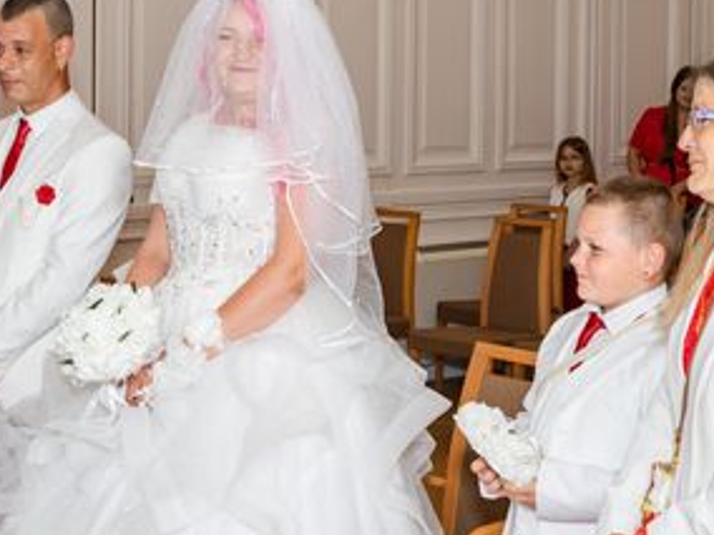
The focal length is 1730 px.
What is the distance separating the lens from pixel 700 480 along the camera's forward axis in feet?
8.70

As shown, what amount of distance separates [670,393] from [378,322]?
105 cm

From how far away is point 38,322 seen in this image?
14.7 ft

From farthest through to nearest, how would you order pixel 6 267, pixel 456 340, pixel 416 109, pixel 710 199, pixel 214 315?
pixel 416 109
pixel 456 340
pixel 6 267
pixel 214 315
pixel 710 199

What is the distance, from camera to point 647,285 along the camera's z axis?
3.25 meters

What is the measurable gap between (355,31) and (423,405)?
4.86 metres

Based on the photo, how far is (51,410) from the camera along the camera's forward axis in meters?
4.00

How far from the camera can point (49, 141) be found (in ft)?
14.9

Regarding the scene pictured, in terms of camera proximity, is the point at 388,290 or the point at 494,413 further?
the point at 388,290

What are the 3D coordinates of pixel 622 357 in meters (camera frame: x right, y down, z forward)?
(0.48, 0.16, 3.14)

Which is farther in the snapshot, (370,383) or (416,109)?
(416,109)

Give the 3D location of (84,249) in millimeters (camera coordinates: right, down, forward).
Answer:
(-710, -46, 4504)

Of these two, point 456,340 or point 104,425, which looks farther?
point 456,340

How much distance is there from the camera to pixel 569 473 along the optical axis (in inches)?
121

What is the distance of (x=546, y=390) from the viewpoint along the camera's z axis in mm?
3245

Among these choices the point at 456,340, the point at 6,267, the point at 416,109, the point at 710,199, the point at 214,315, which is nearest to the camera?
the point at 710,199

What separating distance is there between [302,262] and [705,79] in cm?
114

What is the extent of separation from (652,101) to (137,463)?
6.84 meters

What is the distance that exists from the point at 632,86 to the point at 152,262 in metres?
6.25

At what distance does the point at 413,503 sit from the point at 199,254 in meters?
0.71

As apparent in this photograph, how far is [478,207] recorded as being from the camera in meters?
8.85

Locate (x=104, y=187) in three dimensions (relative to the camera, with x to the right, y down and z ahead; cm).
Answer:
(-66, -21, 451)

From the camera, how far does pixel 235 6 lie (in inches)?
145
